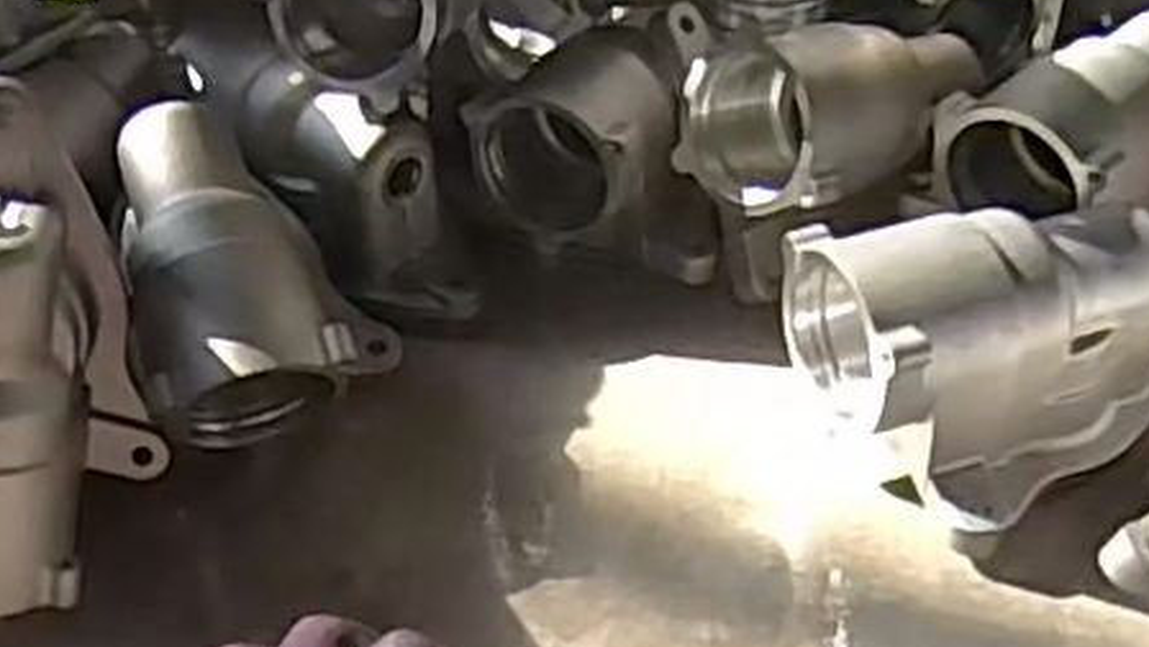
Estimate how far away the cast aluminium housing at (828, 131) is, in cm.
64.6
